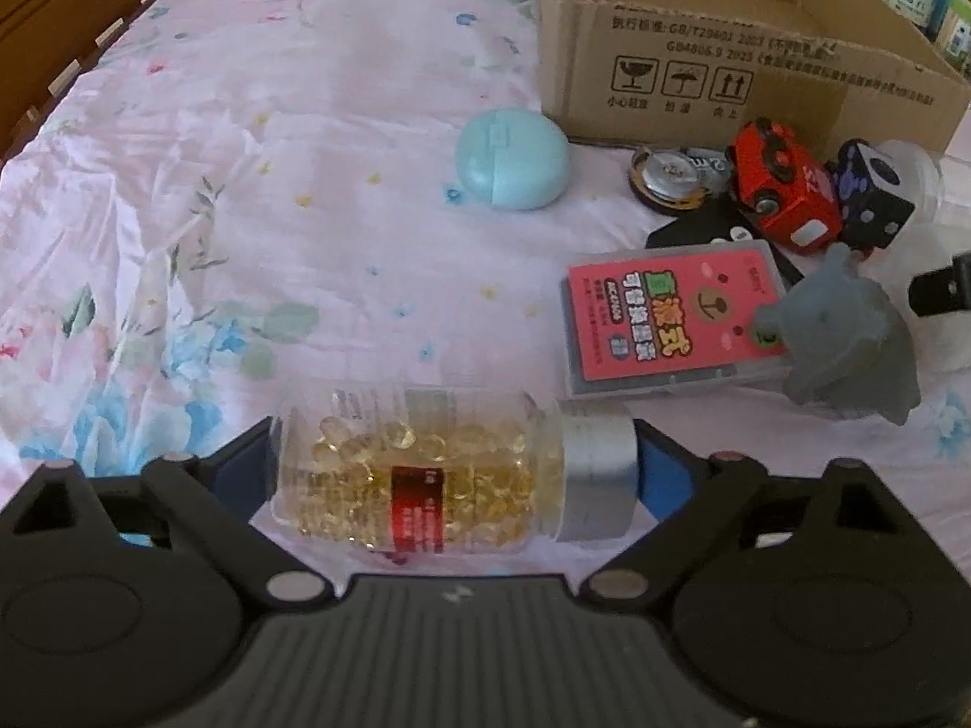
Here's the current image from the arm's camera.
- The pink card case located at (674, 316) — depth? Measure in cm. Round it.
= 18
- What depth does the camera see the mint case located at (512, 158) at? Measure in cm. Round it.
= 22
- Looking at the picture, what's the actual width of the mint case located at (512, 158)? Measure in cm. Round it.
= 5
